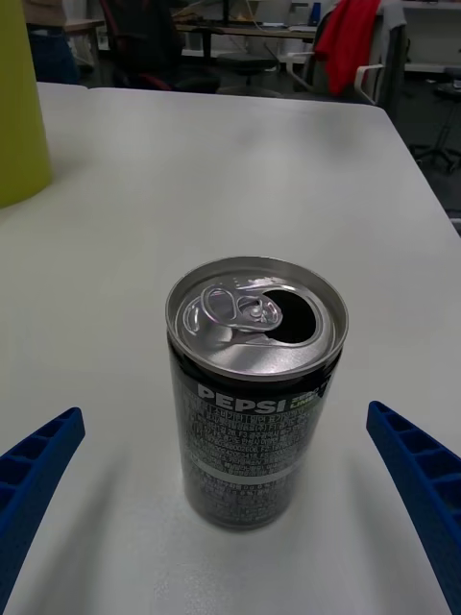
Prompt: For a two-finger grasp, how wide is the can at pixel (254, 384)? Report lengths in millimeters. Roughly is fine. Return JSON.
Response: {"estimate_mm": 47}

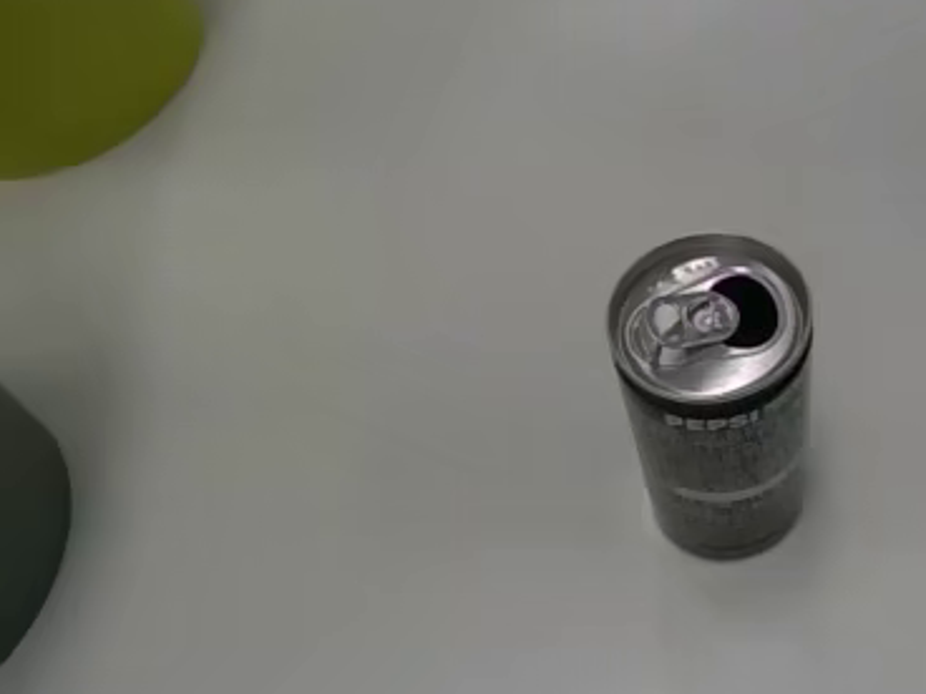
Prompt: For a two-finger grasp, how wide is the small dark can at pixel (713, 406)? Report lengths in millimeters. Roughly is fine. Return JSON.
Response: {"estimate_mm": 49}

